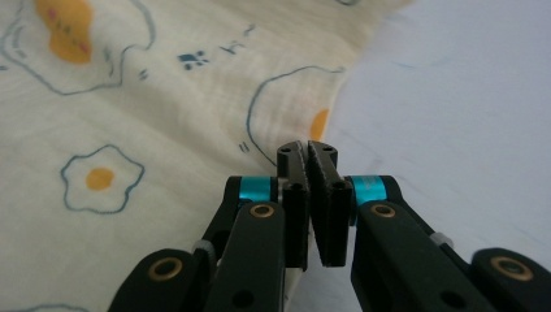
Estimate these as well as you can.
Measured from the camera, the cloth at (x=161, y=105) is 0.102 meters away.
Looking through the camera, the spot at pixel (x=367, y=43) is about 0.163 meters away.
From the viewpoint of this photo, the spot at pixel (x=48, y=160) is 0.090 meters away.
Looking through the camera, the spot at pixel (x=89, y=59) is about 0.111 meters away.
Judging by eye, the spot at pixel (x=261, y=246) is 0.057 meters from the camera.
The spot at pixel (x=96, y=146) appears at a camera distance of 0.095 meters.
